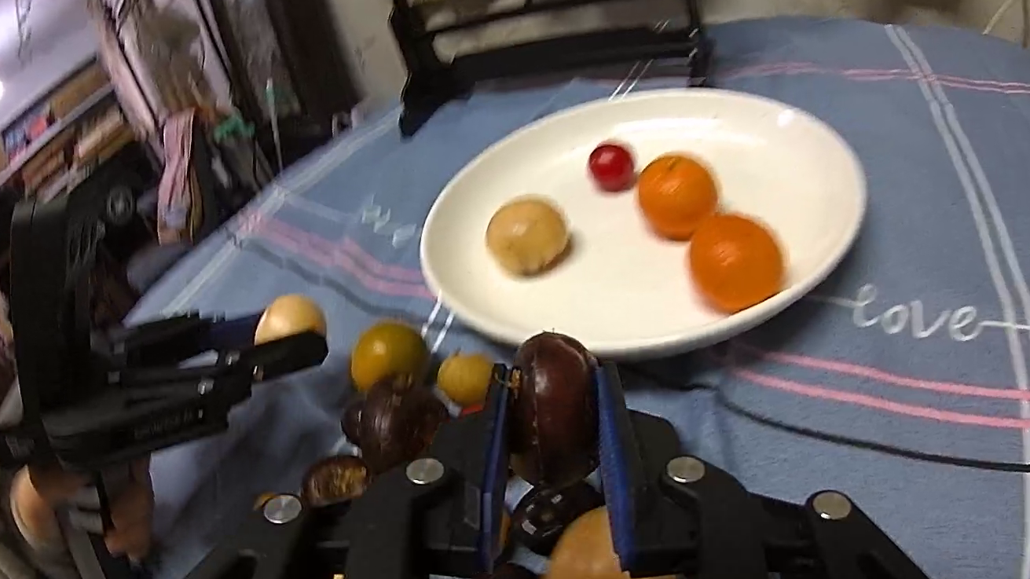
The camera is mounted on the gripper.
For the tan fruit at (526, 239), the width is 45 millimetres.
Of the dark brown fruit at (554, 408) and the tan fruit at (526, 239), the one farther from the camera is the tan fruit.
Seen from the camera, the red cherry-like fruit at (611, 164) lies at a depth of 302 millimetres.
